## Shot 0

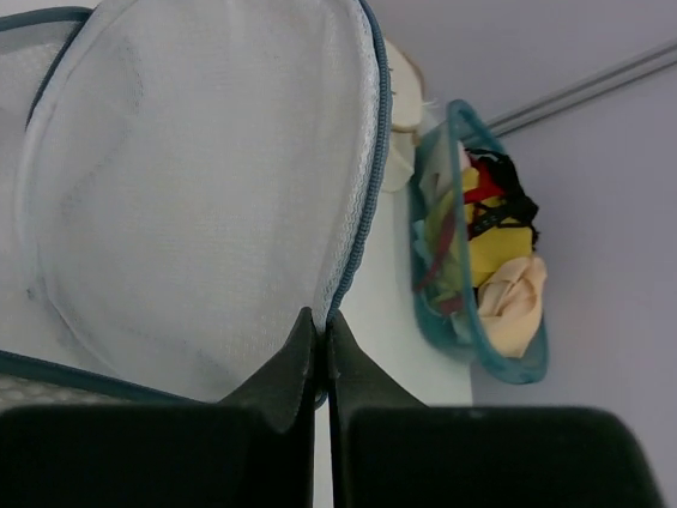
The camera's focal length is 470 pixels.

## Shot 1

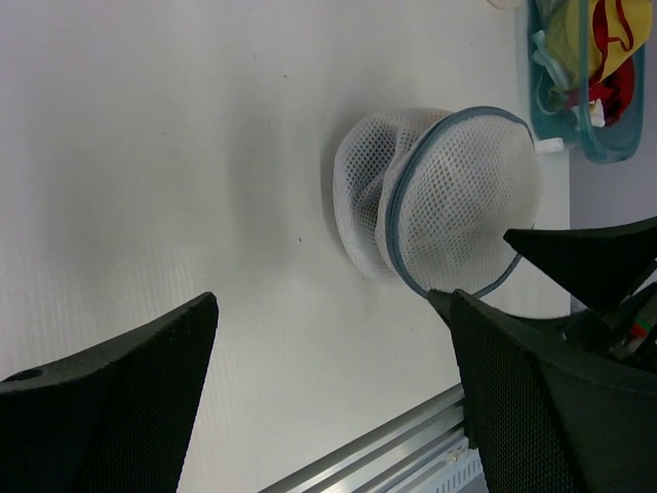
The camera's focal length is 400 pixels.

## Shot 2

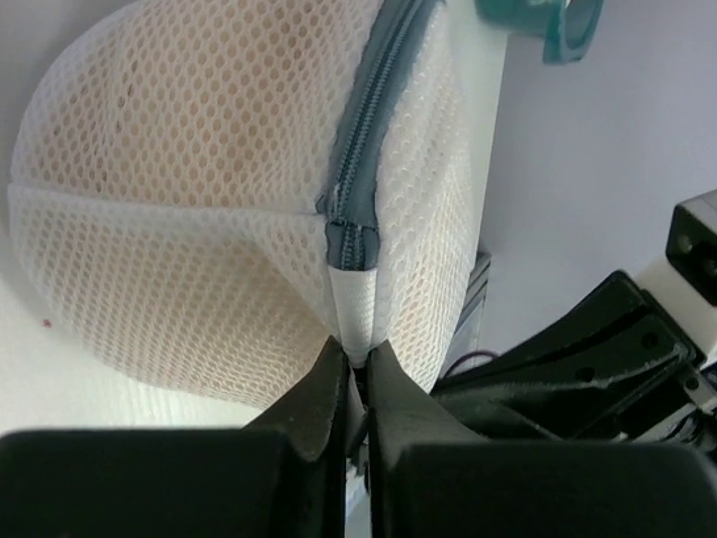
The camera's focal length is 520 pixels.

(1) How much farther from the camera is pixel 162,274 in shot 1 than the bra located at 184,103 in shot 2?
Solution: 0.152 meters
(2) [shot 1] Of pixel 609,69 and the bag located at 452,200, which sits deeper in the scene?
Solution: pixel 609,69
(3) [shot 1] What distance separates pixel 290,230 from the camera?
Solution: approximately 0.345 meters
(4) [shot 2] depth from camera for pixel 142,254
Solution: approximately 0.138 meters
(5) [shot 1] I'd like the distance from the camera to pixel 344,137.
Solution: approximately 0.377 meters
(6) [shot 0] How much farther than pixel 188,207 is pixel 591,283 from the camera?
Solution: approximately 0.479 meters
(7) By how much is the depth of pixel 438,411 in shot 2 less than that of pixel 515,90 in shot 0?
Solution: 0.659 meters
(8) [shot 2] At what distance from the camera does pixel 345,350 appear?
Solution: approximately 0.124 meters
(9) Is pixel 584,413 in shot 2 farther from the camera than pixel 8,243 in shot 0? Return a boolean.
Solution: true
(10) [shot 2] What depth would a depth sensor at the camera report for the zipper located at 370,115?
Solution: approximately 0.111 meters
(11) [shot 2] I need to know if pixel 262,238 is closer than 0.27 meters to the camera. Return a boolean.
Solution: true
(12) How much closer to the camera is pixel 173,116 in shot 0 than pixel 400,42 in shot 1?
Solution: 0.247 meters
